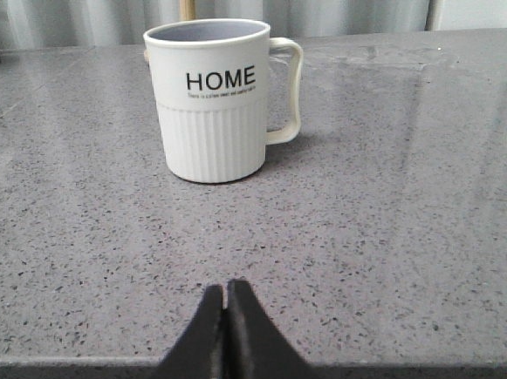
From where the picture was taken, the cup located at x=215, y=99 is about 27 centimeters away.
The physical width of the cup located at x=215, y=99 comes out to 11 centimeters.
